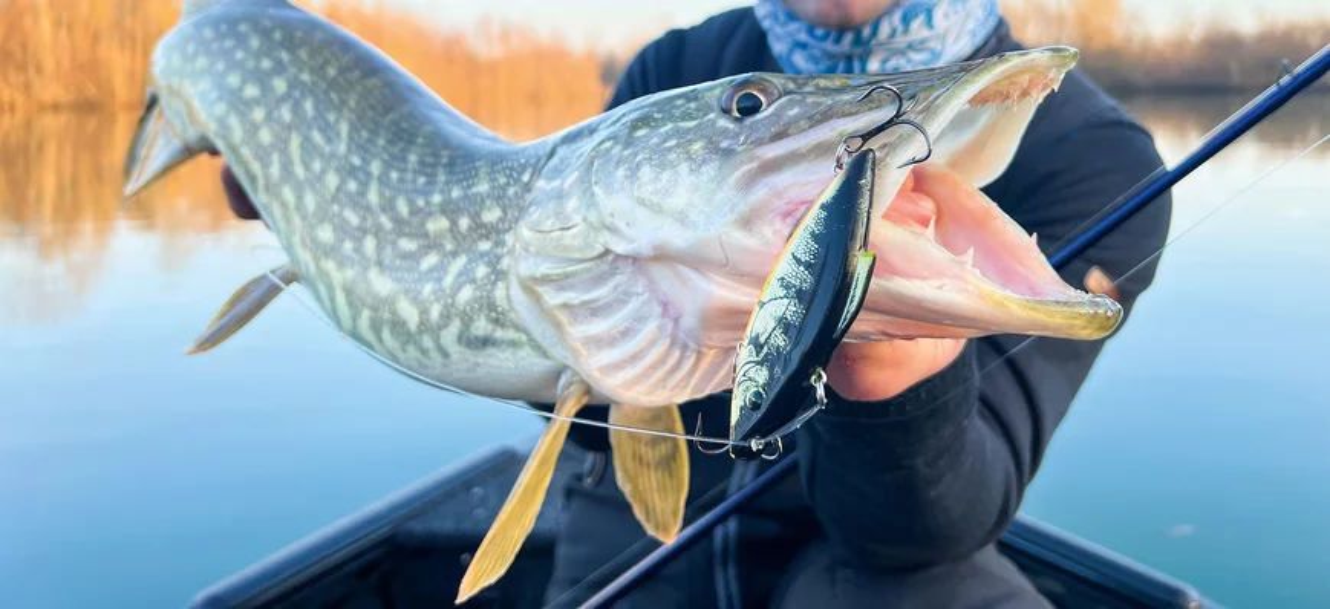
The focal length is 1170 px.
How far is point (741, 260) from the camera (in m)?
0.552
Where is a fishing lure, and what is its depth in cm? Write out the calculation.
Position in the image: (802, 312)
Endpoints: (747, 456), (870, 150)
Size in pixels = √((870 − 747)² + (456 − 150)²) = 330 px
True size ≈ 13.0 cm
Distance from the camera = focal length × true size ÷ size in pixels = 1170 × 13.0 ÷ 330 = 46.1 cm
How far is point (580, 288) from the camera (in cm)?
63.5
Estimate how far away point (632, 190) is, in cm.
60.3
